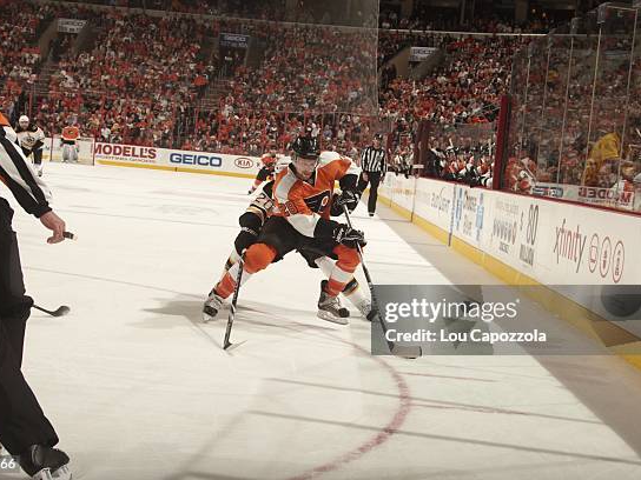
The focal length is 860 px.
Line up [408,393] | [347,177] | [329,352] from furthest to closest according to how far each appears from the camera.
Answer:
[347,177] > [329,352] > [408,393]

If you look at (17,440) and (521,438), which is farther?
(521,438)

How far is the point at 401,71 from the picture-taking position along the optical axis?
3393cm

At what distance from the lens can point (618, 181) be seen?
21.1ft

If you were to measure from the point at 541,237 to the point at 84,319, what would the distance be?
12.3ft

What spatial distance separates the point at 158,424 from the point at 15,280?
92cm

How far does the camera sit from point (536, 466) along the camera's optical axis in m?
2.94

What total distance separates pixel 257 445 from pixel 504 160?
269 inches

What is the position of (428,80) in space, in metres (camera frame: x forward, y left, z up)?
(32.26, -4.03, 5.97)

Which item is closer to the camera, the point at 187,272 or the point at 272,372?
the point at 272,372

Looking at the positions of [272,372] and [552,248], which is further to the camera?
[552,248]

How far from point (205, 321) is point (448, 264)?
4.50 m

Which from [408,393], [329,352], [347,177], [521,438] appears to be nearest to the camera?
[521,438]

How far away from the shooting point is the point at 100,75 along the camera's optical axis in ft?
96.4

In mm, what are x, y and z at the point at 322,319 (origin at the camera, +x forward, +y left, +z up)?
(5591, -11, -516)

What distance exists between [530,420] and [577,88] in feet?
16.2

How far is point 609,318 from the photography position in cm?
507

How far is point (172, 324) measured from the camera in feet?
16.8

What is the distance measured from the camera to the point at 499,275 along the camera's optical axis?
8256mm

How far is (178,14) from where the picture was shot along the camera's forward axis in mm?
30079

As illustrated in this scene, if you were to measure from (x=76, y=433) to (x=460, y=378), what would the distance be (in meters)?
1.96

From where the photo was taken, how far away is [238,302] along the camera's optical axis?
19.7 ft

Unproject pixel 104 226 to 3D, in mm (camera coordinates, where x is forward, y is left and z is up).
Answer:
(10007, 2521, 158)
